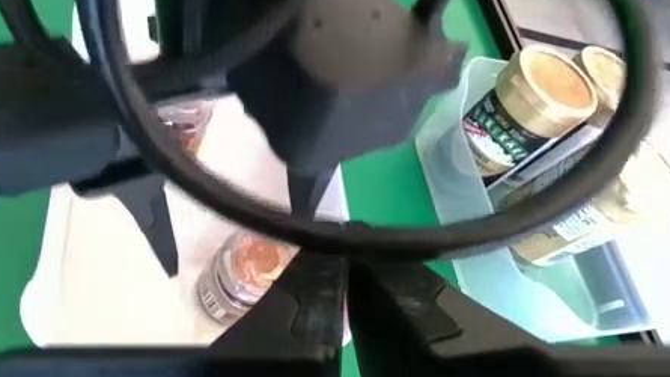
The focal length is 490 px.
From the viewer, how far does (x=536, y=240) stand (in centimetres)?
35.4

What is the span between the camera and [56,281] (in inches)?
9.63

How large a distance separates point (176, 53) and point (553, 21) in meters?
2.649

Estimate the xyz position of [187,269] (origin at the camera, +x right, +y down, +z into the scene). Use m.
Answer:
(-0.085, 0.046, 0.277)

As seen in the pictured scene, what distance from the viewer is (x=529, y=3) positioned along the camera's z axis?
2.435 m

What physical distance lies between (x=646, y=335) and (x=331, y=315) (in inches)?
16.68

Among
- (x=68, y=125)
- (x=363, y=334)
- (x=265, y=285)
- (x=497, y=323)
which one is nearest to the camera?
(x=497, y=323)

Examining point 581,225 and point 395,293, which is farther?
point 581,225

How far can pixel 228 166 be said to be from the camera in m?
0.321

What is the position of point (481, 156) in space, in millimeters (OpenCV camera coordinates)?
(102, -23, 355)

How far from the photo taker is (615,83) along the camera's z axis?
1.158 ft

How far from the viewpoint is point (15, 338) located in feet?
0.742

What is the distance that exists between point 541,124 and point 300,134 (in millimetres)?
235

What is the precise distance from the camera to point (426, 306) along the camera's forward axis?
0.070 meters

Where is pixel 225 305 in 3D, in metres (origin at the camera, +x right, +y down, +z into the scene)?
(-0.056, 0.059, 0.249)

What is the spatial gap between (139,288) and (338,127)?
0.182 metres

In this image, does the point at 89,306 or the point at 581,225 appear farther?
the point at 581,225

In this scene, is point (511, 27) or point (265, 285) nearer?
point (265, 285)

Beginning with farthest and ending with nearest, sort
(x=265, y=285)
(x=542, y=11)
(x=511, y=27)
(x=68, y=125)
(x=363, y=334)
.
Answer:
1. (x=542, y=11)
2. (x=511, y=27)
3. (x=265, y=285)
4. (x=68, y=125)
5. (x=363, y=334)

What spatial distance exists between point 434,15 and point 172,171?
9.2 cm

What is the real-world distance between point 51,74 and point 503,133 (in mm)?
282

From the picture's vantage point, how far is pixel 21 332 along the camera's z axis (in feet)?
0.748

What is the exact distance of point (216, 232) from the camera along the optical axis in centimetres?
29.6
